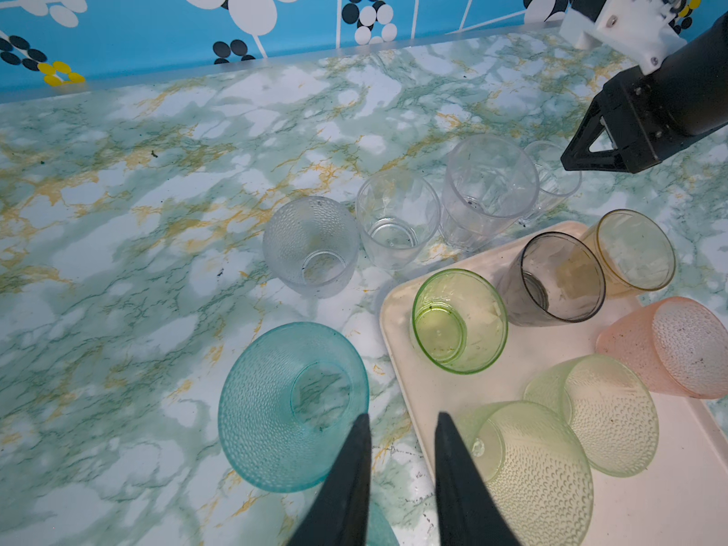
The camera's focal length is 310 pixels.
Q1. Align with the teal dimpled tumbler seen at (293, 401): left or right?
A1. Left

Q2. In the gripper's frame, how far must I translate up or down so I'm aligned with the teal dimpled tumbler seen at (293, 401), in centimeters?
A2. Down: 14.0 cm

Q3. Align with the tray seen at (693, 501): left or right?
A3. Right

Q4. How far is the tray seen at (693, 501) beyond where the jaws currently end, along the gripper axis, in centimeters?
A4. 8.6 cm

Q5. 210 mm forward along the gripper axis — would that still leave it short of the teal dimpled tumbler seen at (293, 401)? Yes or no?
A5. No

